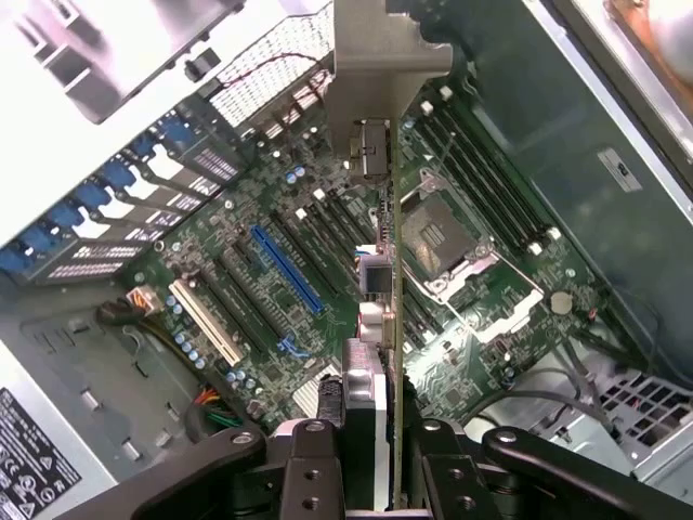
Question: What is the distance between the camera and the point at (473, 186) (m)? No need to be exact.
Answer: 0.36 metres.

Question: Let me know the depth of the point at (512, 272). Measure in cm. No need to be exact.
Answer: 37 centimetres.

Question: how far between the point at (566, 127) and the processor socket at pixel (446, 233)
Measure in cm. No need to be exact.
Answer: 13 centimetres.

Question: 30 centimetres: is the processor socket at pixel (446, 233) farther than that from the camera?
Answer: Yes.

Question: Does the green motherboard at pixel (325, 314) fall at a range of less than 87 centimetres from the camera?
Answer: Yes.

